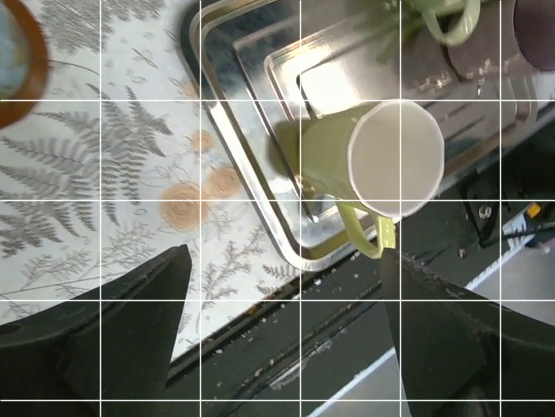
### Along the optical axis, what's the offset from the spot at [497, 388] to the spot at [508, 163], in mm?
391 millimeters

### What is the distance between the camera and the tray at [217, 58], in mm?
341 millimeters

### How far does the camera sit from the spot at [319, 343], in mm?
413 millimeters

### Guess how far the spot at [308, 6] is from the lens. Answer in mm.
362 millimeters

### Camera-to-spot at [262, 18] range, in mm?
349 millimeters

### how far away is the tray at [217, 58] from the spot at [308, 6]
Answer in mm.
98 millimeters

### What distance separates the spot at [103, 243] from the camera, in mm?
333 millimeters

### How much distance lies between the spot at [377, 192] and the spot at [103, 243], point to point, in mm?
221 millimeters

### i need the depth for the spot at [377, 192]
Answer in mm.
310 millimeters

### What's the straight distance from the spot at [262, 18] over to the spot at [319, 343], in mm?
311 millimeters

